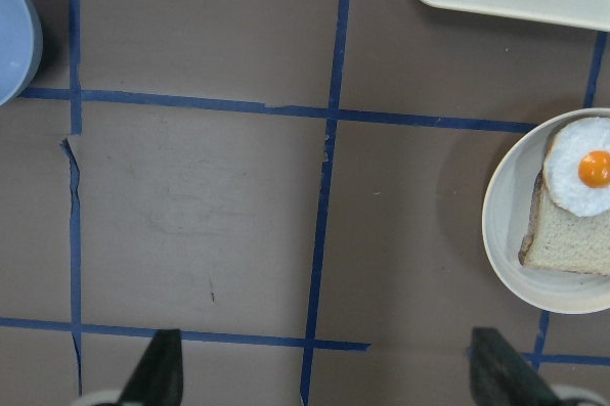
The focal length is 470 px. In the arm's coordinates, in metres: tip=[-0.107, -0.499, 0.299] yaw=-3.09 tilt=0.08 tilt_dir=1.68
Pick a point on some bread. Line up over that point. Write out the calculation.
Bread: at (563, 240)
Going straight down, the gripper lands at: (296, 171)
Gap right in the image ≈ 0.255 m
Gap up in the image ≈ -0.065 m
Image right, in the arm's axes = (cos(yaw), sin(yaw)) = (cos(-3.09), sin(-3.09)) = (-0.999, -0.052)
Image up, in the arm's axes = (-sin(yaw), cos(yaw)) = (0.052, -0.999)
Move = gap right × image right + gap up × image up = 0.255 × (-0.999, -0.052) + (-0.065) × (0.052, -0.999) = (-0.258, 0.052) m
New position = tip + move = (-0.107, -0.499) + (-0.258, 0.052) = (-0.365, -0.447) m
Distance to move = √((-0.258)² + 0.052²) = 0.263 m
Lined up to begin with (within 0.02 m)? 0.263 ≥ 0.02, so no
